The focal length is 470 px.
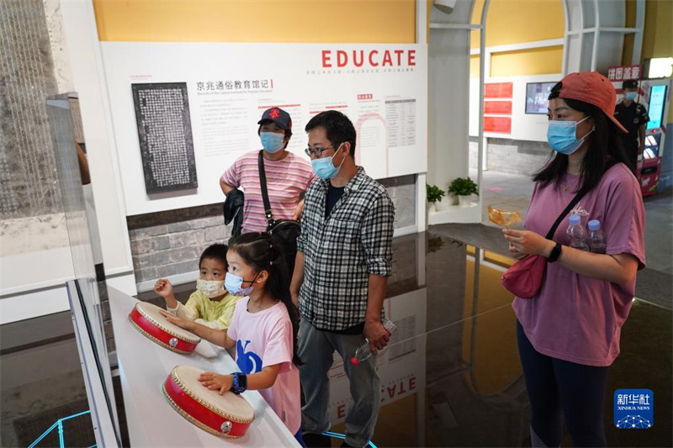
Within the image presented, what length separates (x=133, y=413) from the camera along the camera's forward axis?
0.79 m

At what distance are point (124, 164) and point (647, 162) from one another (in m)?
7.76

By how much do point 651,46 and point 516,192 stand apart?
130 inches

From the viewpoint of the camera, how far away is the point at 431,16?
5.97m

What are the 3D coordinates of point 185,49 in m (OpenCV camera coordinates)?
(-1.32, -1.53, 4.11)

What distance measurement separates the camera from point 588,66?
7844mm

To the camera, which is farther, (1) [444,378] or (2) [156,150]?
(2) [156,150]

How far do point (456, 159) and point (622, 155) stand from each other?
5.10 m

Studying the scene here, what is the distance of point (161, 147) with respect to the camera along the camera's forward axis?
417 cm

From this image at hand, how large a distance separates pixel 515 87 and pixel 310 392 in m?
9.04

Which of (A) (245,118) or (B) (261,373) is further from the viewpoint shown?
(A) (245,118)

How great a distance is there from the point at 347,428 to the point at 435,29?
527 cm

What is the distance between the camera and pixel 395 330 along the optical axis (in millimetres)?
3506

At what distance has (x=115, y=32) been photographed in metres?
3.90

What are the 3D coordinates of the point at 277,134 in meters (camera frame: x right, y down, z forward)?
(-0.35, -0.52, 2.73)

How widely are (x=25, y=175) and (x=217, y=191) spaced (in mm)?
3838

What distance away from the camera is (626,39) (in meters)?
8.05

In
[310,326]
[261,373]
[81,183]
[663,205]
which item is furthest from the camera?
[663,205]

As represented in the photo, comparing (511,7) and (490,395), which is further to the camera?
(511,7)

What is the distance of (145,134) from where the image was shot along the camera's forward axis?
4074 mm

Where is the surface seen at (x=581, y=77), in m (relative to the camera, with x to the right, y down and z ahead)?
(0.83, -0.50, 1.59)

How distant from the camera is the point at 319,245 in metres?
1.97

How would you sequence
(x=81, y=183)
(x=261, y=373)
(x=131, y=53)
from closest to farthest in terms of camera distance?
(x=81, y=183) < (x=261, y=373) < (x=131, y=53)
